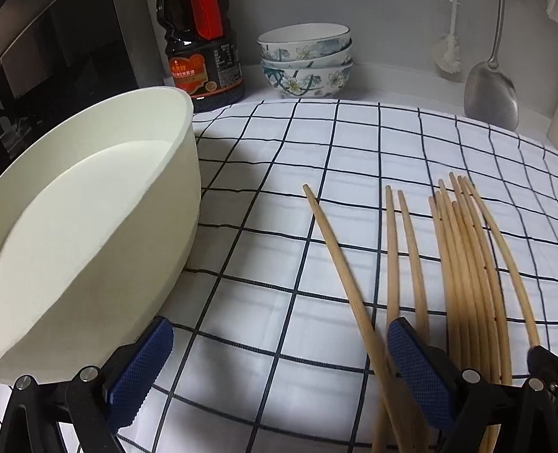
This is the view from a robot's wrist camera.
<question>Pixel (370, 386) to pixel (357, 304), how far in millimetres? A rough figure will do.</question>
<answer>Around 47mm</answer>
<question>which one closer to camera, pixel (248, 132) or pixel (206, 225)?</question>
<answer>Pixel (206, 225)</answer>
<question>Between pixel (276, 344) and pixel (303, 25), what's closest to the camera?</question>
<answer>Pixel (276, 344)</answer>
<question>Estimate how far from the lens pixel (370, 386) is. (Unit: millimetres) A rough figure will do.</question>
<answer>Around 111mm</answer>
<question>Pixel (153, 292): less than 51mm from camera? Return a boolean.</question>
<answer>False</answer>
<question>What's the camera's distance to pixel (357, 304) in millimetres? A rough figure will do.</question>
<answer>Around 141mm</answer>
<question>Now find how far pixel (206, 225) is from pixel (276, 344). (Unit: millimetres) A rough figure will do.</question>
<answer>Around 102mm</answer>
